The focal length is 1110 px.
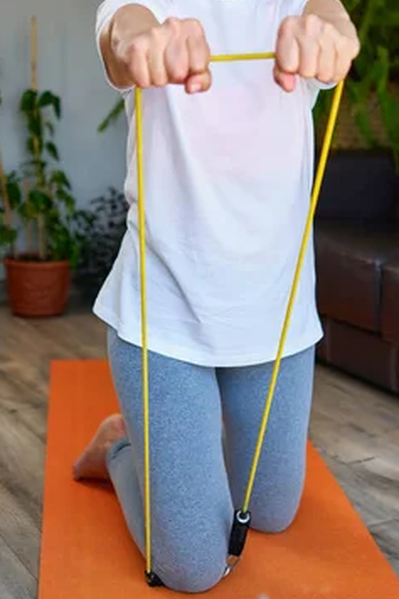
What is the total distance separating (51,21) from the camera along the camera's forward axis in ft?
13.3

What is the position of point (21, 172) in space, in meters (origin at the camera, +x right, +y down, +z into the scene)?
(-0.66, -0.47, 4.09)

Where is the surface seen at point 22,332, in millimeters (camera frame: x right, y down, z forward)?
(-585, 108, 3701)

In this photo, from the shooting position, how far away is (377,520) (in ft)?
7.22

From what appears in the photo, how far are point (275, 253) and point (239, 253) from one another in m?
0.07

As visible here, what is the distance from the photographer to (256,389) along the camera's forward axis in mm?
1883

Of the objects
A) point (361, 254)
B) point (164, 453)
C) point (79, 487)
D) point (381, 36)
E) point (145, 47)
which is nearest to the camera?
point (145, 47)

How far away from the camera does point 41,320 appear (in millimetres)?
3886

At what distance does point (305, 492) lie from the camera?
231cm

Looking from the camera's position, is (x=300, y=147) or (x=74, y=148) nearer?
(x=300, y=147)

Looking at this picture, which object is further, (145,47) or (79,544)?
(79,544)

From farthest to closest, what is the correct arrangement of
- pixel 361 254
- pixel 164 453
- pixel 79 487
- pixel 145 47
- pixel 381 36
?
pixel 381 36 → pixel 361 254 → pixel 79 487 → pixel 164 453 → pixel 145 47

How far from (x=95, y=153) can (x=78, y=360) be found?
1.16 metres

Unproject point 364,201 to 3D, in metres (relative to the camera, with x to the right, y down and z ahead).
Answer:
(0.53, -0.31, 3.52)

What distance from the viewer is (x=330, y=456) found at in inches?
101

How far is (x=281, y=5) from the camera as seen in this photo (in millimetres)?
1776

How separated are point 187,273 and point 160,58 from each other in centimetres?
48

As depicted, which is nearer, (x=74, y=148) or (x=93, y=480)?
(x=93, y=480)

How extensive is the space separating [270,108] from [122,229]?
7.94 ft

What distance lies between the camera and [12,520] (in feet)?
7.17

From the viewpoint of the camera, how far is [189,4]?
5.76 feet

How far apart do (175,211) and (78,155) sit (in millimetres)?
2516

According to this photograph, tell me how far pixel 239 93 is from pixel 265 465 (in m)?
0.66
